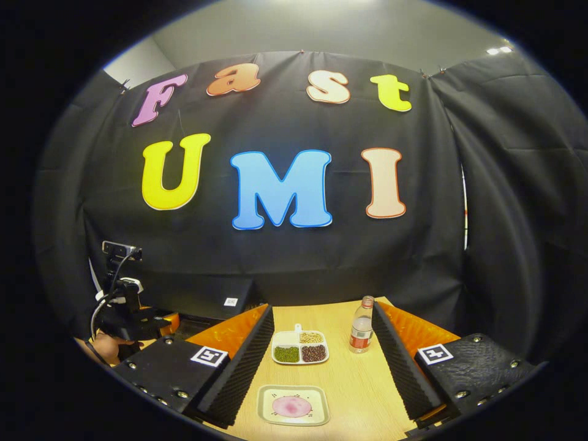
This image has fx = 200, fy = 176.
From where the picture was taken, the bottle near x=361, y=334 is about 0.378 meters away.
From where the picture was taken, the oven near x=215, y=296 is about 0.453 meters away.
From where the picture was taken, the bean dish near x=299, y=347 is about 0.435 meters away.
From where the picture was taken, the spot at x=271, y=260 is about 0.668 meters away.
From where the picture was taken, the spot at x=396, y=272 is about 0.673 meters away.
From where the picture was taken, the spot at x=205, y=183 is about 0.631 meters away.
